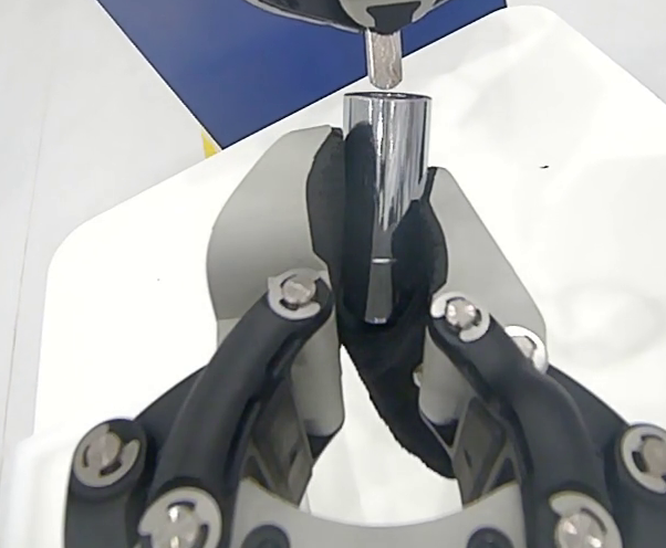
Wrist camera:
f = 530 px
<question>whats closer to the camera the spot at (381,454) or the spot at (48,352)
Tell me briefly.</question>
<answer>The spot at (381,454) is the nearer one.</answer>
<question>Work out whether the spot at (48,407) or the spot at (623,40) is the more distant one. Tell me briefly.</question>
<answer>The spot at (623,40) is deeper.</answer>
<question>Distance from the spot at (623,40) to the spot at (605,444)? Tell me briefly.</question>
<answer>Around 145.7 centimetres, point to point.</answer>
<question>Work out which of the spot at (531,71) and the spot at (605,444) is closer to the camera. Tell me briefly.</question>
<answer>The spot at (605,444) is nearer the lens.</answer>
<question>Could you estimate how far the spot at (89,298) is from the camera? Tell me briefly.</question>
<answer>Roughly 54.8 centimetres.</answer>
